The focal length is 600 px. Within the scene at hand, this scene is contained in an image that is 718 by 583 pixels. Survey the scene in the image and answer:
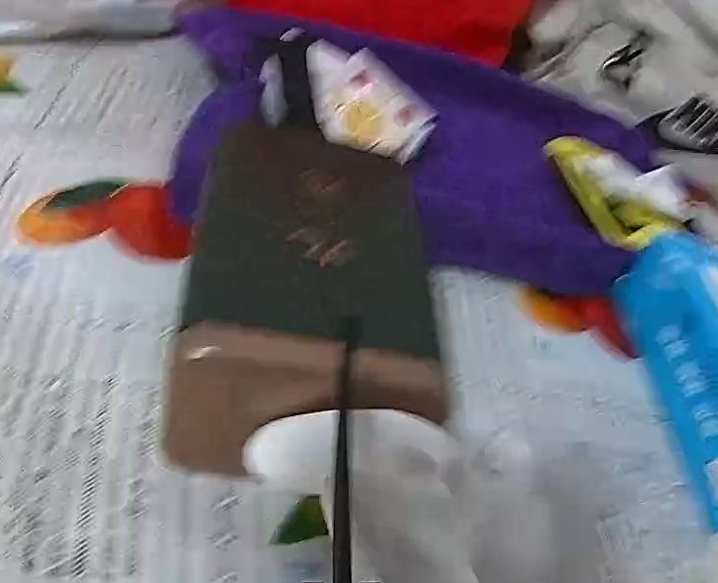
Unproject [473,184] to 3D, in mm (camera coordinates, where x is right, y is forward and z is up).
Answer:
(70, 365, 68)

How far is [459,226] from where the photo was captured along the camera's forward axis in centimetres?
28.2

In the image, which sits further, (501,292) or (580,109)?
(580,109)

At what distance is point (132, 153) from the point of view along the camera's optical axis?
29.2cm

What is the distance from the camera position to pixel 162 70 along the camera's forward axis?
367 mm

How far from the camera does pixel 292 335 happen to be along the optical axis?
0.515 feet

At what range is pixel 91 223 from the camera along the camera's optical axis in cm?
24.9

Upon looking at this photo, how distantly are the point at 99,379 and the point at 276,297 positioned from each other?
8.1 cm

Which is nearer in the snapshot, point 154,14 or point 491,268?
point 491,268

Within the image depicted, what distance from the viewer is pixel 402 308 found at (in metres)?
0.178

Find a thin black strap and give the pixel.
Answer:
[344,454]

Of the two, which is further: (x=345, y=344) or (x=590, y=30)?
(x=590, y=30)

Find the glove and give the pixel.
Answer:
[425, 523]

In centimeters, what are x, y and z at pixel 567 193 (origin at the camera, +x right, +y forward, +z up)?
(14.0, 39.2, 7.2)

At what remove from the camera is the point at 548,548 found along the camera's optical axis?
206 mm

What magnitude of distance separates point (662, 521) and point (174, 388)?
0.727 ft

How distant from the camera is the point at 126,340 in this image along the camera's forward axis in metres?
0.212

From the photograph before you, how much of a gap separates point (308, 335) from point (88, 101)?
252mm

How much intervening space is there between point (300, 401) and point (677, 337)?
21.9cm
